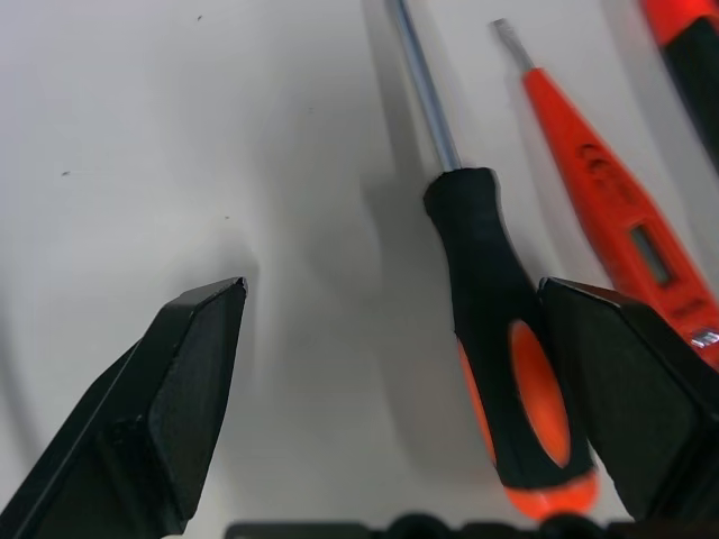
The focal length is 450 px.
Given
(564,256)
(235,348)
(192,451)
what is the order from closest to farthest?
(192,451), (235,348), (564,256)

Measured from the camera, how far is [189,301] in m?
0.08

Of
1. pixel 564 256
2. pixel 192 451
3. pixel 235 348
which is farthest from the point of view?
pixel 564 256

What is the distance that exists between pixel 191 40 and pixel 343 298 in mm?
88

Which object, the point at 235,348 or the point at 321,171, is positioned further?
the point at 321,171

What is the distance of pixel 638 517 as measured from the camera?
0.07 metres

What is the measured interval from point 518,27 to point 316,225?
8.6cm

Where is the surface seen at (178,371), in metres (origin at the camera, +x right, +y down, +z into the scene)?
(-0.027, 0.015, 0.067)

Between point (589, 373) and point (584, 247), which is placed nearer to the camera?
point (589, 373)

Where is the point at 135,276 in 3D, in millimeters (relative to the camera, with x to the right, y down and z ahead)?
(-59, 2, 118)

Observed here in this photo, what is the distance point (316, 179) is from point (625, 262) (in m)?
0.08

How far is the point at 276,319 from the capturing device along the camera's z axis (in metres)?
0.12

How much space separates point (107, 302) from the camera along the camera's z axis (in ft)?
0.38

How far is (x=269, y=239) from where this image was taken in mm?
121

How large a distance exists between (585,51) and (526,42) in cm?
1.8

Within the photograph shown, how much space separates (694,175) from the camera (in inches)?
4.99

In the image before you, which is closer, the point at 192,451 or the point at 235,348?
the point at 192,451

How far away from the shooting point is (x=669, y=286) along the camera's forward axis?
110mm

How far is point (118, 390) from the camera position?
6.2 centimetres

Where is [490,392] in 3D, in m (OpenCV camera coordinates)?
(0.029, 0.027, 0.098)

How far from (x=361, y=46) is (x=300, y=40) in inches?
0.71

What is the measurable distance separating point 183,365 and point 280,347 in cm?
4.8

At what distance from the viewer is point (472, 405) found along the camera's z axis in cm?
11.5
